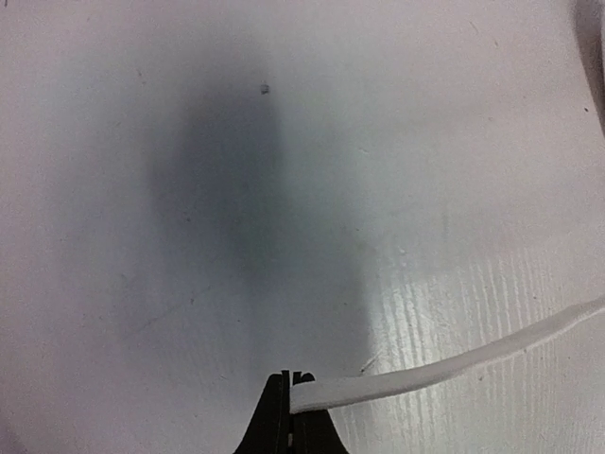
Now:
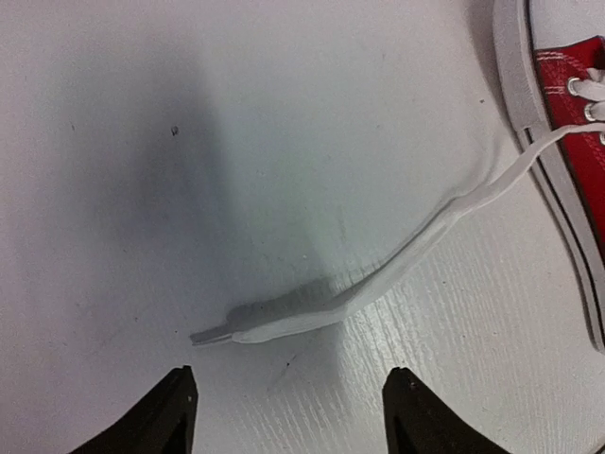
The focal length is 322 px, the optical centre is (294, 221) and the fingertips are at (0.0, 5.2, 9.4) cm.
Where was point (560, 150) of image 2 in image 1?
out of view
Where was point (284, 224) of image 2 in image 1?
[384, 210]
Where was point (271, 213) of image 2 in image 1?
[371, 196]
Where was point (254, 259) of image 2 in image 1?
[346, 247]
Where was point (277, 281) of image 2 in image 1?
[371, 274]
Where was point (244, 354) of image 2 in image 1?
[318, 354]
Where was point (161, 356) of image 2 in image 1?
[216, 346]
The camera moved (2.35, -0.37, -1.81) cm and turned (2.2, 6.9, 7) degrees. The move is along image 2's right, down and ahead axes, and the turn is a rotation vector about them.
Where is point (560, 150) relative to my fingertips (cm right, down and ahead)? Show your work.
Same point in image 1: out of view, so can't triangulate
Depth ≈ 11.7 cm
Right of the camera ≈ 13.0 cm
Down from the camera ≈ -3.5 cm
Offset = (right, down, depth) - fingertips = (13.0, -3.5, 11.7) - (0.0, 5.2, 9.4) = (13.0, -8.7, 2.3) cm
Would closing now pinch that exact spot? no
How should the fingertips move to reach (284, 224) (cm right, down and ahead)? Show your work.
Same point in image 1: (384, 210)
Lens distortion: small
Without the rotation = (384, 210) rotated by (-2.2, -6.9, -7) degrees = (342, 214)
Shift in x = 342 - 284 = 58 px
Pixels from centre = 342 - 294 = 48 px
Depth = (focal length · move right - pixels from centre · move ahead) / shift = (322 · 2.35 - 48 · (-1.81)) / 58 = (756.7 - (-86.88)) / 58 = 843.58 / 58 = 14.5 cm
Right of the camera = (x - centre x) · depth / focal length = (284 - 294) · 14.5 / 322 = -0.5 cm
Down from the camera = (y - centre y) · depth / focal length = (224 - 221) · 14.5 / 322 = 0.1 cm
Offset = (right, down, depth) - fingertips = (-0.5, 0.1, 14.5) - (0.0, 5.2, 9.4) = (-0.5, -5.1, 5.1) cm
Would closing now pinch that exact spot? no
